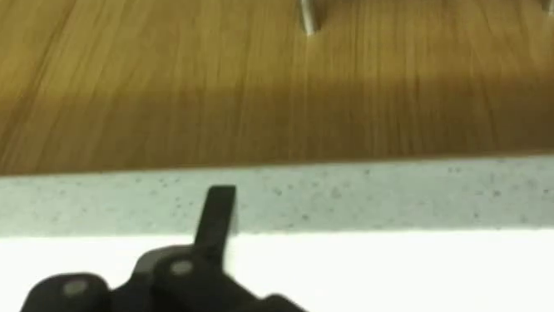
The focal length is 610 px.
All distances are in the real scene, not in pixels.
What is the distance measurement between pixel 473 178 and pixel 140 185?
0.372ft

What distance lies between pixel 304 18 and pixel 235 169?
0.08 m

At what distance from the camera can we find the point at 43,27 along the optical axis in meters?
0.30

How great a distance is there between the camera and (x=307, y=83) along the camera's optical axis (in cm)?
24.7

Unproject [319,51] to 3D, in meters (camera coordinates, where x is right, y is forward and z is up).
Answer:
(0.018, 0.257, 0.045)

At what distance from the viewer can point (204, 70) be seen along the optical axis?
0.863 ft

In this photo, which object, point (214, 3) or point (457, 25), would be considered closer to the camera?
point (457, 25)

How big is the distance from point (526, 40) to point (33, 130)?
0.679ft

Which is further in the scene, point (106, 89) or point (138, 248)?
point (106, 89)

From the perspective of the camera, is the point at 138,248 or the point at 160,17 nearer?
the point at 138,248

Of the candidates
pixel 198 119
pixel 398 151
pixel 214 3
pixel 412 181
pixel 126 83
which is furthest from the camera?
pixel 214 3

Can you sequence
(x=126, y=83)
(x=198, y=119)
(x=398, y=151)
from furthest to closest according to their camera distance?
(x=126, y=83), (x=198, y=119), (x=398, y=151)

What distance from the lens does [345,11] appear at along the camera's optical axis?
0.27m

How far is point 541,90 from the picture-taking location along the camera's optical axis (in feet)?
0.73

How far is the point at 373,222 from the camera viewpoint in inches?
7.58

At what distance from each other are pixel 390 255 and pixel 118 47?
0.16 metres

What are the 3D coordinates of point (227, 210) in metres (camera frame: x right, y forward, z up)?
(-0.011, 0.142, -0.012)

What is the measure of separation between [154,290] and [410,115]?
5.59 inches

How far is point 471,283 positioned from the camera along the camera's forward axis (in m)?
0.21

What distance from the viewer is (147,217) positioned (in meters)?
0.21

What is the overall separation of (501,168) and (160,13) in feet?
0.58

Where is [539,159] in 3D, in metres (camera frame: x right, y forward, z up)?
(0.084, 0.196, -0.001)

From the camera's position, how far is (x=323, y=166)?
0.680ft
